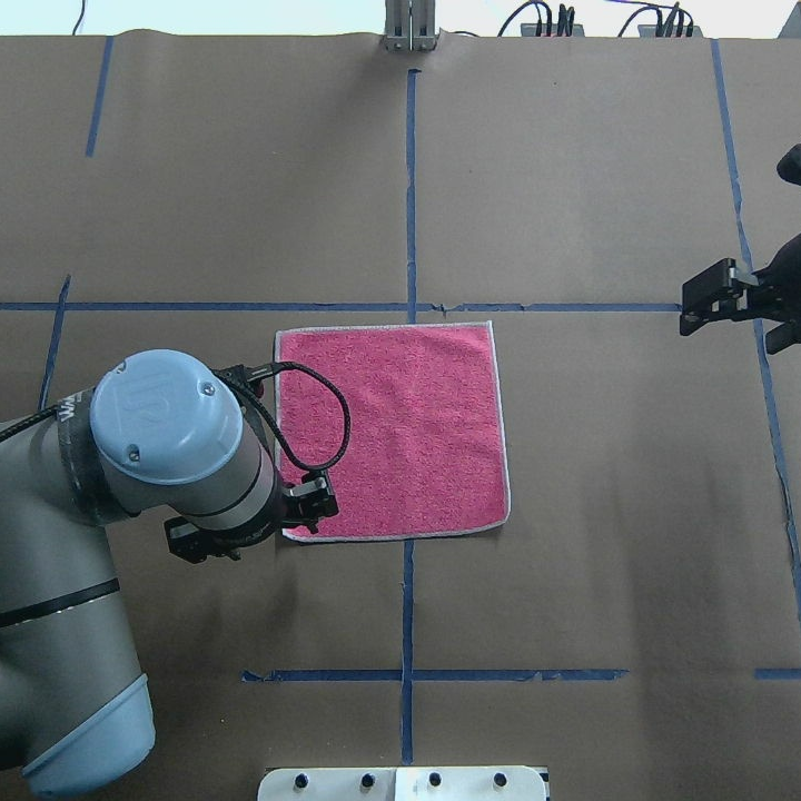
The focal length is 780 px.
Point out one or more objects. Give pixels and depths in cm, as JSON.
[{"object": "grey metal post", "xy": [411, 26], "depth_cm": 99.2}]
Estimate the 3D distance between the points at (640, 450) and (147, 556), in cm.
52.7
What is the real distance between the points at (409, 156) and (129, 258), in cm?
36.1
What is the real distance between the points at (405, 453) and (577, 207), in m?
0.37
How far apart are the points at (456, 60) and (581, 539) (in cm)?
64.2
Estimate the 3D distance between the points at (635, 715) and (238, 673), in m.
0.39
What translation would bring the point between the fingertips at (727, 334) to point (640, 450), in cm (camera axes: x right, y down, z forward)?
-5.4, 11.6, 10.4
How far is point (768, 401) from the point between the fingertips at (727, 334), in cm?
16.6
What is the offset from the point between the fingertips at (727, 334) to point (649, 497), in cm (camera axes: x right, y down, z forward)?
-4.9, 16.5, 8.6
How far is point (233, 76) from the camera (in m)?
1.02
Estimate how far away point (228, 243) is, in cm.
92.7
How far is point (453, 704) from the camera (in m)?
0.74
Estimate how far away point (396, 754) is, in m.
0.73
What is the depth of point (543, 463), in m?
0.83
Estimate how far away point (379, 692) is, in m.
0.75
